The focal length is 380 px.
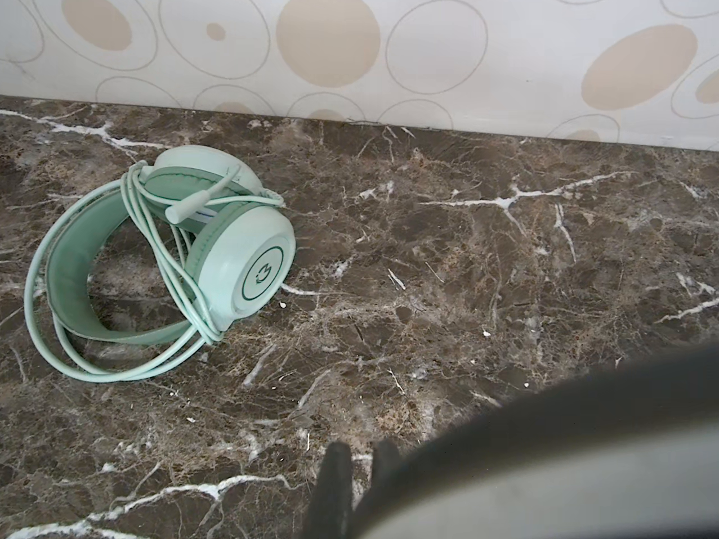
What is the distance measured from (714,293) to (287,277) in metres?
0.475

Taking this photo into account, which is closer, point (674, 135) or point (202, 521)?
point (202, 521)

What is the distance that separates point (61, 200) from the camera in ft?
1.285

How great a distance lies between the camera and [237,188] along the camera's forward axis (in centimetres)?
31.9

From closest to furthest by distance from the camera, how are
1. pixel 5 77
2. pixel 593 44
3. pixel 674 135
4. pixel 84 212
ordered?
pixel 84 212, pixel 593 44, pixel 5 77, pixel 674 135

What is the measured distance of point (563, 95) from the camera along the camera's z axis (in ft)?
1.420

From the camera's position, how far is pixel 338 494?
7.7 cm

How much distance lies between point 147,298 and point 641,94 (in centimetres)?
57.7

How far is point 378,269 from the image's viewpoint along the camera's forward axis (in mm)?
399

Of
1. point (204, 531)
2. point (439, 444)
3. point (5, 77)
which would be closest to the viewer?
point (439, 444)

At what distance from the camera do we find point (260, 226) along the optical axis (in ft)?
0.994

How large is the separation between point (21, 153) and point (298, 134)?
0.300 meters

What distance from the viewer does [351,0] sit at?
0.338 m

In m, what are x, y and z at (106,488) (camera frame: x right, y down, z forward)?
(-0.205, 0.165, 0.315)

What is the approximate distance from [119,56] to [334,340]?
0.358 m

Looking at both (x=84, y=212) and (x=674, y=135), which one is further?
(x=674, y=135)

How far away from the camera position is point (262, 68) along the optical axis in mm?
402

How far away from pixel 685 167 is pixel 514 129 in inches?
9.10

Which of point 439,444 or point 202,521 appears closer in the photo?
point 439,444

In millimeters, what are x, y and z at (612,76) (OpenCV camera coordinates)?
(280, -201, 408)

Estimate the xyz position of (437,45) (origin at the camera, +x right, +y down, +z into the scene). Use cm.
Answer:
(8.0, -21.6, 37.8)

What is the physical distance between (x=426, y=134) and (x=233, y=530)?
42.5 centimetres

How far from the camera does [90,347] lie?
0.349 meters
